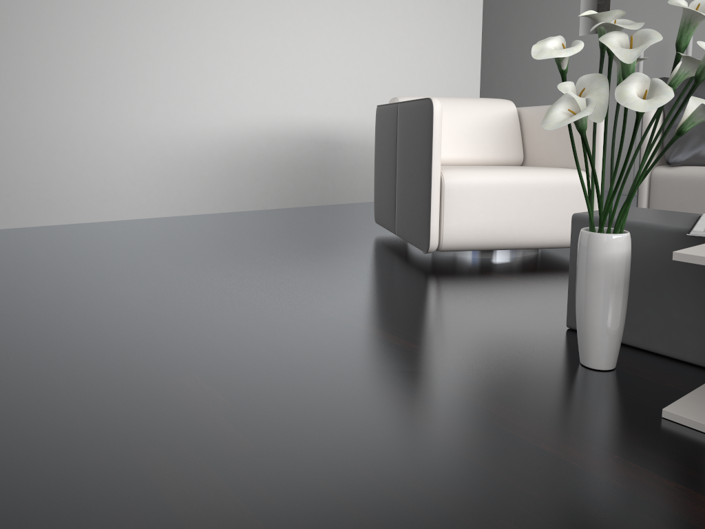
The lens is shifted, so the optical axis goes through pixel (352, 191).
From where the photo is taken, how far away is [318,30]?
415 centimetres

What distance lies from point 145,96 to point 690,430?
10.4 ft

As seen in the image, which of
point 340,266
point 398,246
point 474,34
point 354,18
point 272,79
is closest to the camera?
point 340,266

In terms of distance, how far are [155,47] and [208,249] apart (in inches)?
57.7

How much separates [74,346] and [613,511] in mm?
1207

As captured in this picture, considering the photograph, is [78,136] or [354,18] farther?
[354,18]

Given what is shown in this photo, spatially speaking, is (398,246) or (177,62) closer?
(398,246)

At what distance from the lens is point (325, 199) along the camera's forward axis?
4.31 metres

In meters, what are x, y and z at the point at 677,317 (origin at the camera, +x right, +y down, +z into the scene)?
(0.76, 0.29, 1.41)

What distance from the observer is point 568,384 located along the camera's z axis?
1.28m

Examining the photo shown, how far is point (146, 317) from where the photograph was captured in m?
1.70

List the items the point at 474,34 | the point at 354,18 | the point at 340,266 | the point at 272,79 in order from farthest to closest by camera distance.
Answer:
the point at 474,34 → the point at 354,18 → the point at 272,79 → the point at 340,266

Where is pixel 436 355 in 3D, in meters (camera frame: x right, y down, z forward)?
(0.20, 0.39, 1.44)

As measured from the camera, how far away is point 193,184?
3712 millimetres

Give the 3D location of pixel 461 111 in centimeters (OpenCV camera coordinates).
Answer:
(54, -40, 299)

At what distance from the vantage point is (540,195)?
2.43 meters

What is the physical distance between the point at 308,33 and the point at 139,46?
3.77 feet

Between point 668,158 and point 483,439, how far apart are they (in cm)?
231

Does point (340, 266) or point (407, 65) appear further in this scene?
point (407, 65)

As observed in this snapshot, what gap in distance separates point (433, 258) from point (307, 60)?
81.5 inches

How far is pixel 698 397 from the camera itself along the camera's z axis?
3.89ft

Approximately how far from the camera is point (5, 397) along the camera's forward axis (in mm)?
1183

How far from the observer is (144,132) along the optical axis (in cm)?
351
